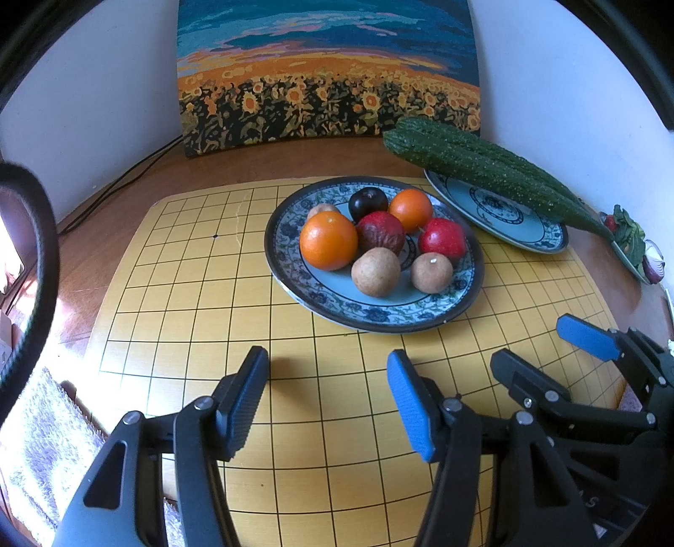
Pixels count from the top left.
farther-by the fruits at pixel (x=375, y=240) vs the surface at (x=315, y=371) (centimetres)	2.1
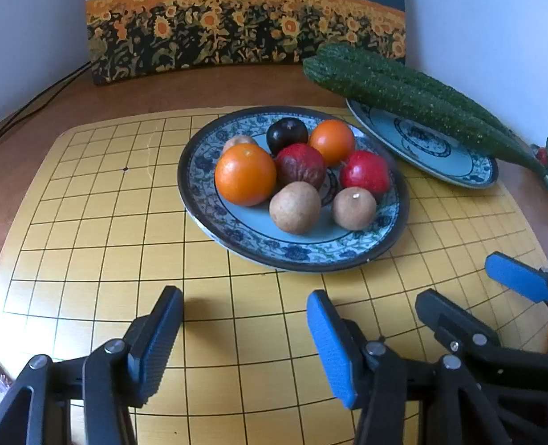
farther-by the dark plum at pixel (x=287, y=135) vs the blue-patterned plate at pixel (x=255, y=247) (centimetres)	3.3
